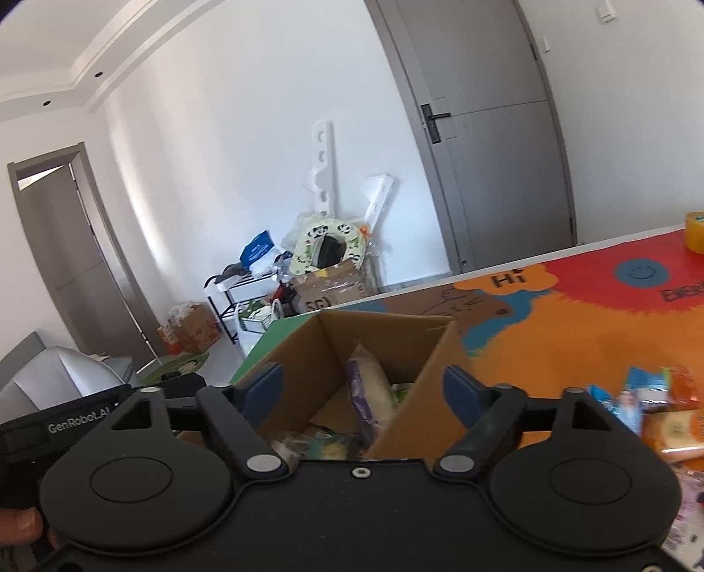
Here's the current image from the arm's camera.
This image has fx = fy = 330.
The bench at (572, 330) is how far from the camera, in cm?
About 32.3 centimeters.
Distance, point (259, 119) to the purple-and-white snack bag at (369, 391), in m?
About 1.934 meters.
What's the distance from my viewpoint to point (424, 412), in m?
About 0.201 meters.
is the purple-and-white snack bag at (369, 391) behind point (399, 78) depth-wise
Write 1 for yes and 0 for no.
0
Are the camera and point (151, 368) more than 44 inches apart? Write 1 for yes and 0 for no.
1
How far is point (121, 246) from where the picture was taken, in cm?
About 213.7 centimeters.
